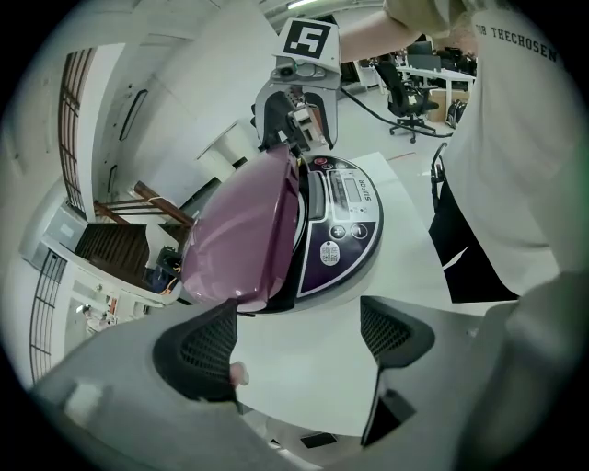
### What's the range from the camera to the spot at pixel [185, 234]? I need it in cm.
229.8cm

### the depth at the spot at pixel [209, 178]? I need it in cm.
298.5cm

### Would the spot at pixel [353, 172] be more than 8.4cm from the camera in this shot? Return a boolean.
True

